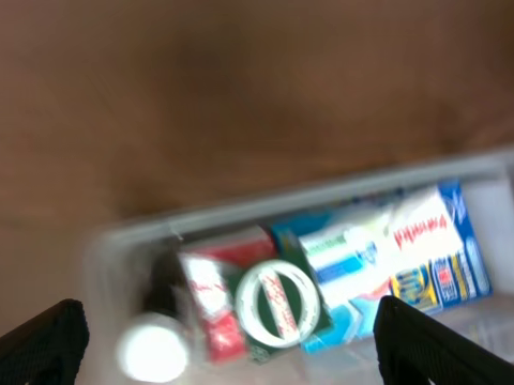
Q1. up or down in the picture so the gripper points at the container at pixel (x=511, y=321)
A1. down

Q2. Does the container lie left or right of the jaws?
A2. right

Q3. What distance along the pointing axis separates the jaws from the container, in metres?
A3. 0.115

